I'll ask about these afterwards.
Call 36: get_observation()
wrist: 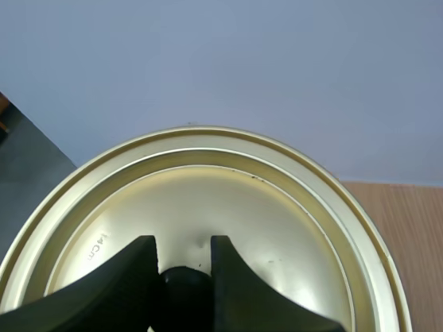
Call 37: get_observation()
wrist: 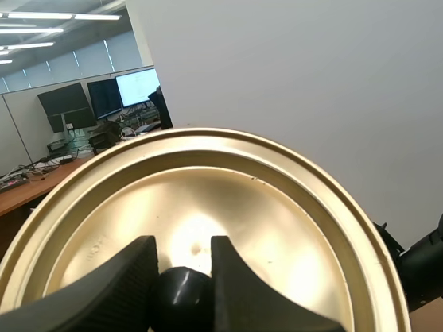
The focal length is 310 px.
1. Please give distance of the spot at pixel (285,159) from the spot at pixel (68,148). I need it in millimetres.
2885 millimeters
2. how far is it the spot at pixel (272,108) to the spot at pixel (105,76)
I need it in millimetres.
3276 millimeters
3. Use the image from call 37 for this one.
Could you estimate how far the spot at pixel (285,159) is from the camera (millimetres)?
158 millimeters
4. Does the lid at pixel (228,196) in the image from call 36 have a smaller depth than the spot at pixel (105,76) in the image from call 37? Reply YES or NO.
YES
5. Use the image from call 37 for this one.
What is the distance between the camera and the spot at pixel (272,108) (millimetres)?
615 millimeters
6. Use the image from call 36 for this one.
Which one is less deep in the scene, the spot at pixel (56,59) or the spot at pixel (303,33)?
the spot at pixel (303,33)
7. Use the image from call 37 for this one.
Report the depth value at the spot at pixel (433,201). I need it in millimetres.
548 millimeters
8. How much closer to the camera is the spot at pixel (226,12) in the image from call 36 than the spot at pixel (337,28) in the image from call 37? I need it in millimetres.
280 millimeters
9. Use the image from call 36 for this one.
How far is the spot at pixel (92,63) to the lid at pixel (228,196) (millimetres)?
229 millimeters
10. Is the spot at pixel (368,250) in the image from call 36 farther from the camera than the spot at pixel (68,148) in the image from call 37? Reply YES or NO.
NO
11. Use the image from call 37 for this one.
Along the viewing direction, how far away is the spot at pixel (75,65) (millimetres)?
4704 millimeters
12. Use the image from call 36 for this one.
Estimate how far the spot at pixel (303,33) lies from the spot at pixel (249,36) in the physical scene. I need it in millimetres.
41 millimeters
